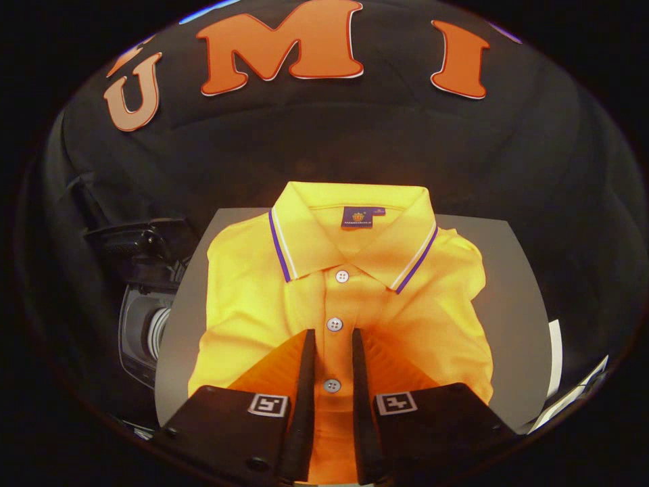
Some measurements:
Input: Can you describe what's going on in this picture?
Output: A folded yellow polo shirt with striped collar edges lies on a grey surface, seen through a wide fisheye lens. Two dark gripper fingers with black-and-white square markers reach in from the bottom. Behind it, large orange letters are attached to a black fabric backdrop.
Input: Let me check the distance from the black cloth wall seen at <328, 149> to point <157, 316>.
Output: 81.1 centimeters
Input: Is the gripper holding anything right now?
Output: No, nothing is between its fingers
Input: Could you tell me how far apart the yellow polo shirt seen at <247, 297> and point <355, 164> really are?
Output: 57.2 centimeters
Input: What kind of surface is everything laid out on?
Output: A plain grey tabletop
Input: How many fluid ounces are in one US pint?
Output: 16 fluid ounces
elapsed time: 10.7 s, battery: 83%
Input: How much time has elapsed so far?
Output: The elapsed time is 10.7 seconds.
